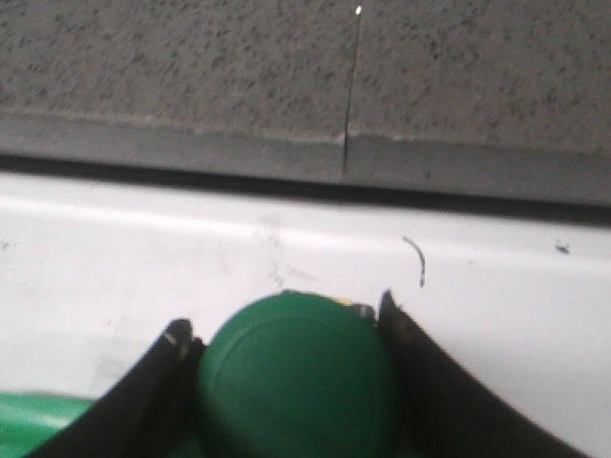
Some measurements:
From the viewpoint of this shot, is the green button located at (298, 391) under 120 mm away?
Yes.

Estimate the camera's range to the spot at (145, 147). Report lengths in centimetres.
23.7

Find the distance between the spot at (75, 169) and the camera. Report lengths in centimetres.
31.6

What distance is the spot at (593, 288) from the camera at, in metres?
0.283

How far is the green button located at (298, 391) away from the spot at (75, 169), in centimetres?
26.4

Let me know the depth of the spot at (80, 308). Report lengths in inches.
11.3

